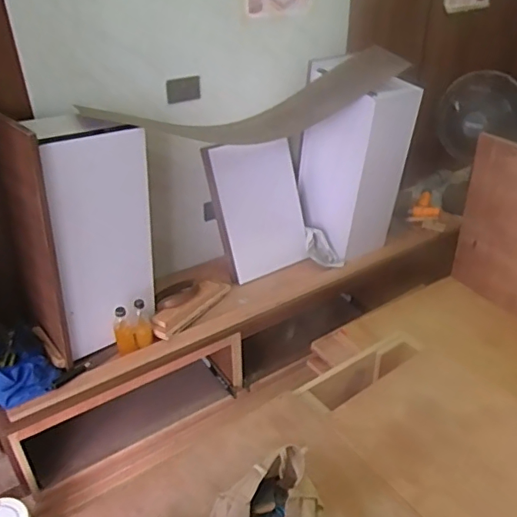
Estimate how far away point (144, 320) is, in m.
1.561
